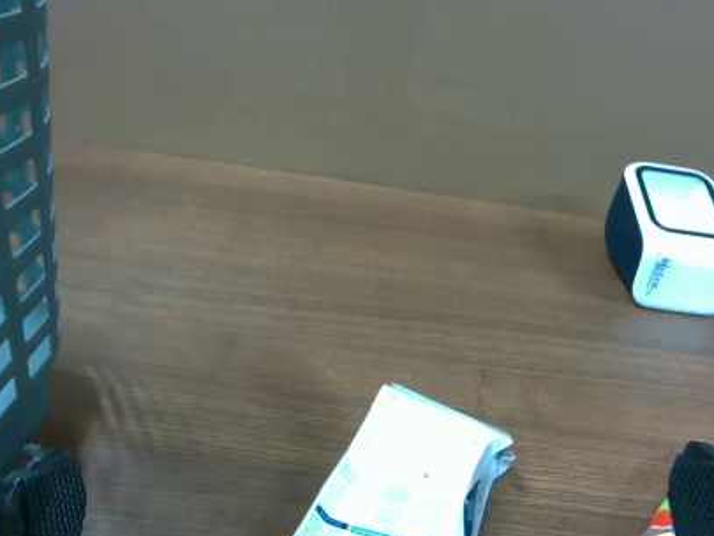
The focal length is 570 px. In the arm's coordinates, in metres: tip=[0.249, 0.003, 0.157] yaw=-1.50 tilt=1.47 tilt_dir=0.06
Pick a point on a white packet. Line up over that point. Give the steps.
White packet: pixel (388, 529)
Going straight down, the gripper lands: below the picture
Offset right in the picture ≈ 0.026 m
Offset up in the picture ≈ 0.091 m
Picture right, in the arm's axes = (cos(yaw), sin(yaw)) = (cos(-1.50), sin(-1.50)) = (0.071, -0.997)
Picture up, in the arm's axes = (-sin(yaw), cos(yaw)) = (0.997, 0.071)
Move = offset right × picture right + offset up × picture up = 0.026 × (0.071, -0.997) + 0.091 × (0.997, 0.071) = (0.093, -0.019) m
Goal = tip + move = (0.249, 0.003) + (0.093, -0.019) = (0.342, -0.016) m
Length of the move = √(0.093² + (-0.019)²) = 0.095 m
Lined up before moving (within 0.02 m)? 0.095 ≥ 0.02, so no
